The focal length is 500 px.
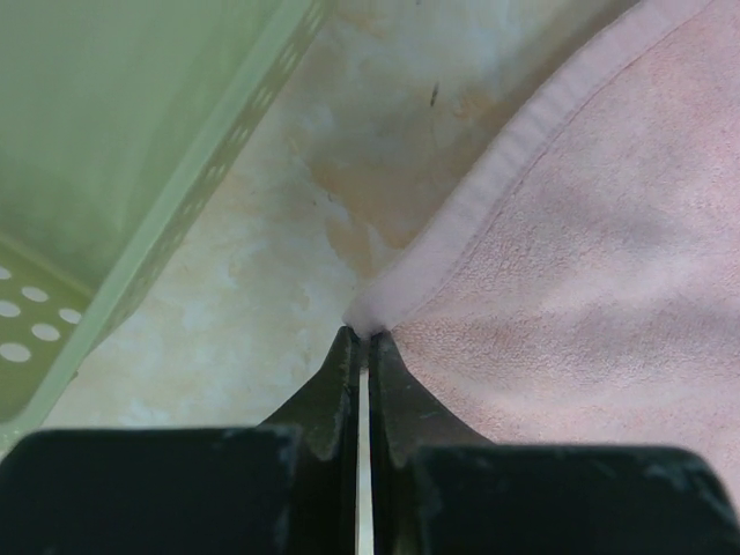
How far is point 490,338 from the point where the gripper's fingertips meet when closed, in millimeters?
78

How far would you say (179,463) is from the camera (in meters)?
0.032

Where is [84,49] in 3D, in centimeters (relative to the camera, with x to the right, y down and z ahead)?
(-10.6, -8.5, 18.3)

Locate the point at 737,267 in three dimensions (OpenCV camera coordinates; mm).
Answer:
(156, -4, 211)

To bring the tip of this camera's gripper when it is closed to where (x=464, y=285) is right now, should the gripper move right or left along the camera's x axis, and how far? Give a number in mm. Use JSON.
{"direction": "right", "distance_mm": 39}

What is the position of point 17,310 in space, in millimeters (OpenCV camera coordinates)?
(-121, 11, 169)

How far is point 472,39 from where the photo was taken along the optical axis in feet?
0.620

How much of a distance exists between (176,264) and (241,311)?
0.032 m

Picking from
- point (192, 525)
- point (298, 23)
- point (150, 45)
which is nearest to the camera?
point (192, 525)

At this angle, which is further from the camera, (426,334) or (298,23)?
(426,334)

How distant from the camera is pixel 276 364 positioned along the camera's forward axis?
21.4cm

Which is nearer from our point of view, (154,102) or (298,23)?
(298,23)

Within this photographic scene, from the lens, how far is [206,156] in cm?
11.4

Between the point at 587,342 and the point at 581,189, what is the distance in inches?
2.55

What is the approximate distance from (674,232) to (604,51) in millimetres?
79

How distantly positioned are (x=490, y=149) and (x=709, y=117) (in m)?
0.090

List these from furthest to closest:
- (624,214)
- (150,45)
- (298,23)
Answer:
1. (624,214)
2. (150,45)
3. (298,23)

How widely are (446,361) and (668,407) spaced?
0.105 meters

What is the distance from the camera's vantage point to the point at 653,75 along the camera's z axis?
0.194 metres

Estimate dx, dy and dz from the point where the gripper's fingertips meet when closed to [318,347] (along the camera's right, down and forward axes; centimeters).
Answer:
(-2.1, 1.0, 6.3)

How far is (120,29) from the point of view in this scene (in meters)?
0.182

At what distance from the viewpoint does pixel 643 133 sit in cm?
19.8

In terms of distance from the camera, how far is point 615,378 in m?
0.217

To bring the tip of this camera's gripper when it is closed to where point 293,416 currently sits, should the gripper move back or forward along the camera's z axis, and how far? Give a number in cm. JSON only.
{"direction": "back", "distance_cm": 6.6}

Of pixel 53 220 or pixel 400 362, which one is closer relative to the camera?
pixel 400 362

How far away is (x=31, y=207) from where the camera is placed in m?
0.195

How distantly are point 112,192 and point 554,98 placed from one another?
0.176 m
